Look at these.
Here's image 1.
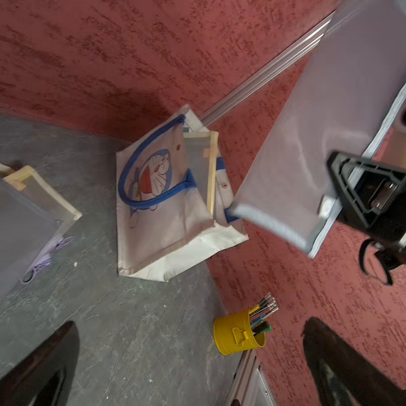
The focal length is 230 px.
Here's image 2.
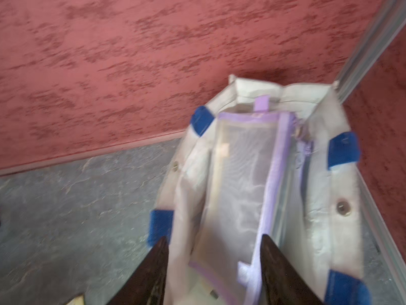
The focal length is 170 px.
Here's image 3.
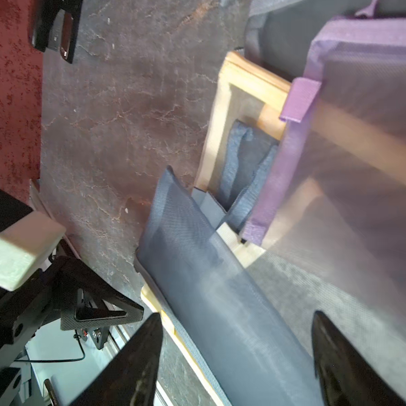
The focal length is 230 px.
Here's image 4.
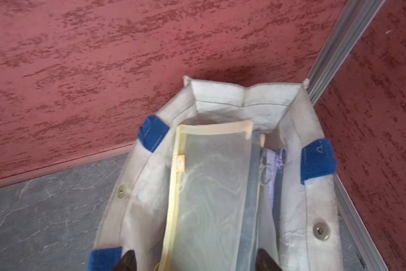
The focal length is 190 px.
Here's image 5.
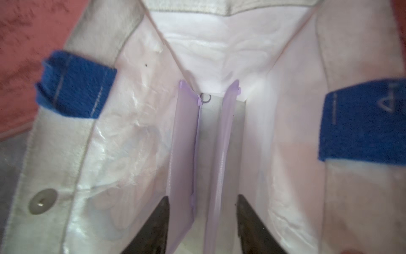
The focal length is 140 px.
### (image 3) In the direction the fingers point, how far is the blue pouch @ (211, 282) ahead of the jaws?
approx. 6.0 cm

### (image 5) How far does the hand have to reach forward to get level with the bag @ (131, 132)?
approx. 6.1 cm

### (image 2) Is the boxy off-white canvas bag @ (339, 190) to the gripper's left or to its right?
right

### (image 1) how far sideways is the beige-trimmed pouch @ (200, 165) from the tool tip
1.9 cm right

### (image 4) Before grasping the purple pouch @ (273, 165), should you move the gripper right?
yes

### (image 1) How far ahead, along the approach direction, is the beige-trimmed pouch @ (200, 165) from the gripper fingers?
approx. 43.5 cm

